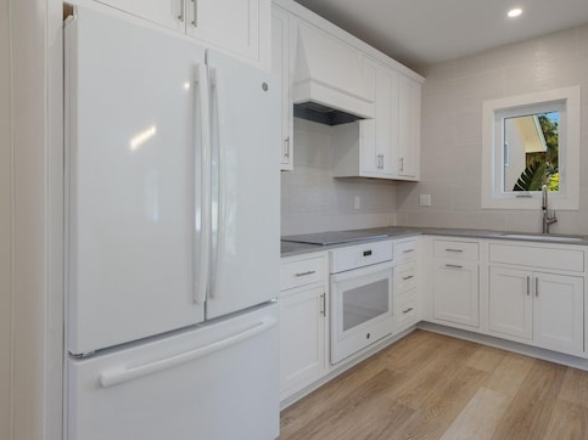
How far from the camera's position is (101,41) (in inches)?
45.1

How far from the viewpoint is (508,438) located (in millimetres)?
1686

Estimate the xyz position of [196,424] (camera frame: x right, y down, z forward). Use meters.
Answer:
(-0.36, 0.76, 1.40)

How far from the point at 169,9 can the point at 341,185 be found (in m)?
2.03

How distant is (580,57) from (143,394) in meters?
3.63

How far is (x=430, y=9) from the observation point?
2.53m

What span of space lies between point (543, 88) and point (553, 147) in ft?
1.69

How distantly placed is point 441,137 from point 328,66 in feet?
5.37

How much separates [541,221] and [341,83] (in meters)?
2.06

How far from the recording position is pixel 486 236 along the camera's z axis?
2.68 m

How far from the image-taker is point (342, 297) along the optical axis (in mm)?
2306

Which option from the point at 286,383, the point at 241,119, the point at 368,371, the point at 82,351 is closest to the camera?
the point at 82,351

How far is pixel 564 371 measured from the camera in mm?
2305

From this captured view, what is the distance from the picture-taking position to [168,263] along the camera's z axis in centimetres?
130

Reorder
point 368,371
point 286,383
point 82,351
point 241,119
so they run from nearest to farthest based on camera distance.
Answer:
point 82,351, point 241,119, point 286,383, point 368,371

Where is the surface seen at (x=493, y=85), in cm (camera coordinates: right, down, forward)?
(184, -124, 311)

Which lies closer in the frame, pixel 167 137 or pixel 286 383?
pixel 167 137

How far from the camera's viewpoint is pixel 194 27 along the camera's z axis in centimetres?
152

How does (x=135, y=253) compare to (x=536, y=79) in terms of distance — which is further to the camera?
(x=536, y=79)

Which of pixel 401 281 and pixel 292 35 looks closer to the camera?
pixel 292 35

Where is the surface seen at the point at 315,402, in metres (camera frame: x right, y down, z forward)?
(0.14, 1.06, 2.10)

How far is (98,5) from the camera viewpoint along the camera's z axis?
1267 mm

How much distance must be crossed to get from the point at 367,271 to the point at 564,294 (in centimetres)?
136
